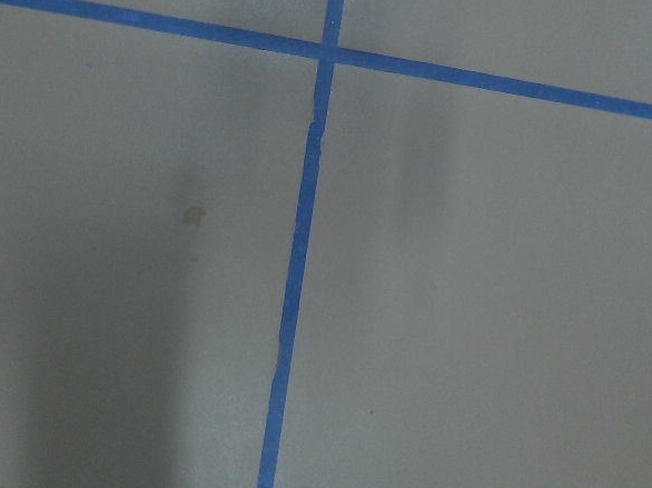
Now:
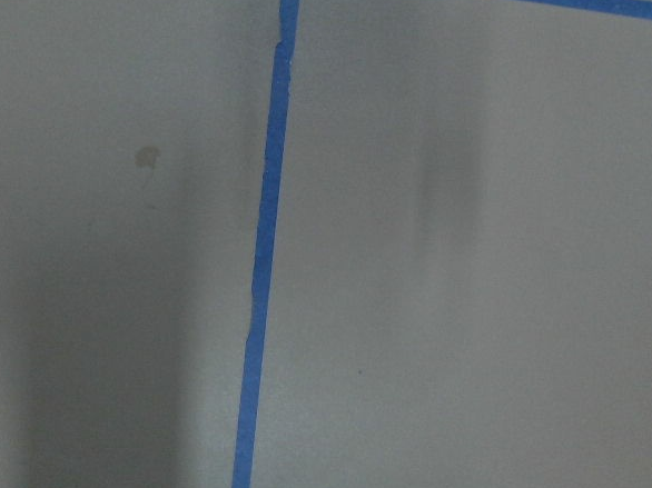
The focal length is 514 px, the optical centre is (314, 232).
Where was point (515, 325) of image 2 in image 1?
[509, 373]
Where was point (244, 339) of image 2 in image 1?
[270, 380]
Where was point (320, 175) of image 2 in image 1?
[343, 236]
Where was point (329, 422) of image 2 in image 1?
[343, 458]
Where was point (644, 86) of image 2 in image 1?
[620, 169]
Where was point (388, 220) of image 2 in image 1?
[401, 278]
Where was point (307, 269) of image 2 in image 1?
[329, 319]
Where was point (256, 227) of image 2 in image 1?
[285, 280]
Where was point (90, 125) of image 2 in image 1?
[145, 186]
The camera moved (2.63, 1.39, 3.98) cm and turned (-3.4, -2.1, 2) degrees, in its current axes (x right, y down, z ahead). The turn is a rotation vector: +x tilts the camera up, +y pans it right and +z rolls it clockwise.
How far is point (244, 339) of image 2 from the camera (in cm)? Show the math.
In image 1: (270, 380)
Lens distortion: small
Corrected for the turn = (270, 380) rotated by (3.4, 2.1, -2) degrees = (294, 348)
Shift in x = 294 - 244 = 50 px
Pixels from centre = 294 - 314 = -20 px
Depth = (focal length × move right - pixels from centre × move ahead) / shift = (514 × 2.63 - (-20) × 3.98) / 50 = (1351.82 - (-79.6)) / 50 = 1431.42 / 50 = 28.6 cm
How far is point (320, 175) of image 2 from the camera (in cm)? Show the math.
In image 1: (343, 236)
Lens distortion: small
Corrected for the turn = (343, 236) rotated by (3.4, 2.1, -2) degrees = (362, 204)
Shift in x = 362 - 320 = 42 px
Pixels from centre = 362 - 314 = 48 px
Depth = (focal length × move right - pixels from centre × move ahead) / shift = (514 × 2.63 - 48 × 3.98) / 42 = (1351.82 - 191.04) / 42 = 1160.78 / 42 = 27.6 cm
